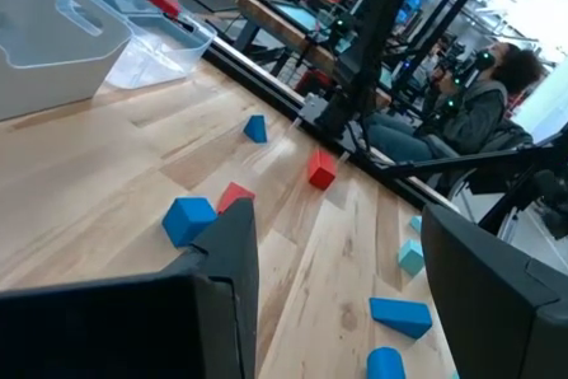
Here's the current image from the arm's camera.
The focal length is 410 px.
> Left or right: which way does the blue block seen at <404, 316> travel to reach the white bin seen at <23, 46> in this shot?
left
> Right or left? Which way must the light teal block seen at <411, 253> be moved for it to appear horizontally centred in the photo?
left
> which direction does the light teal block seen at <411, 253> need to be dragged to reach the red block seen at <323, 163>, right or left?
left
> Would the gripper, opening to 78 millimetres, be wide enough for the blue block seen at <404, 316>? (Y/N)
Y.
